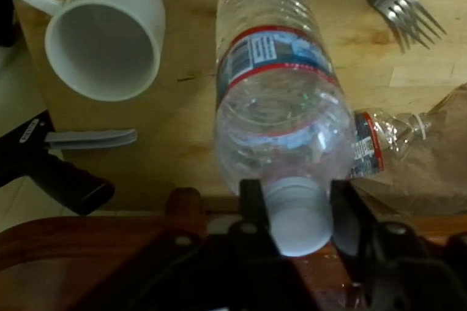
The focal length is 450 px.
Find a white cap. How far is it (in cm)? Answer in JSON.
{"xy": [294, 196], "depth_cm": 16.1}
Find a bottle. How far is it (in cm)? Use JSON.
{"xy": [283, 123], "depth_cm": 18.1}
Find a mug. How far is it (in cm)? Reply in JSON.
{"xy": [106, 24], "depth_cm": 39.6}
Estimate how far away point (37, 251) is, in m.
0.398
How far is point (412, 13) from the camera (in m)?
0.399
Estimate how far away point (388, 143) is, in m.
0.445
